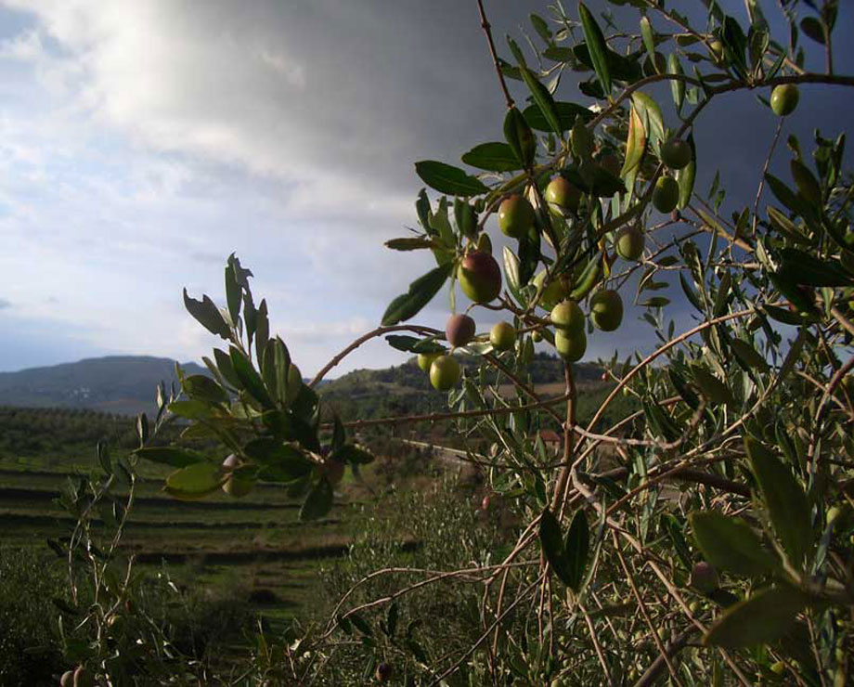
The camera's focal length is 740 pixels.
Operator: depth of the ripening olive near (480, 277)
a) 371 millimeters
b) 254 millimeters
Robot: a
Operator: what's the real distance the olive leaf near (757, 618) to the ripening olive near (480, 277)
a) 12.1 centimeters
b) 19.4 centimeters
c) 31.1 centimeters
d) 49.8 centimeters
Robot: b
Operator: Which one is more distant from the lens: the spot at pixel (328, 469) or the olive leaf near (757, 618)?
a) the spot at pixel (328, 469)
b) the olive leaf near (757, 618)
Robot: a
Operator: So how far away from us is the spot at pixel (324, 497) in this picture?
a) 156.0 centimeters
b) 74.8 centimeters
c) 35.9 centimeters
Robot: c
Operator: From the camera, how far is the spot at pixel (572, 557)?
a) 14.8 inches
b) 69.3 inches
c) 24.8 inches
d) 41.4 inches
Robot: a
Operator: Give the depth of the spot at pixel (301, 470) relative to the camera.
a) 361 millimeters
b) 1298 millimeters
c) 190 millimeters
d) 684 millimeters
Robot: a
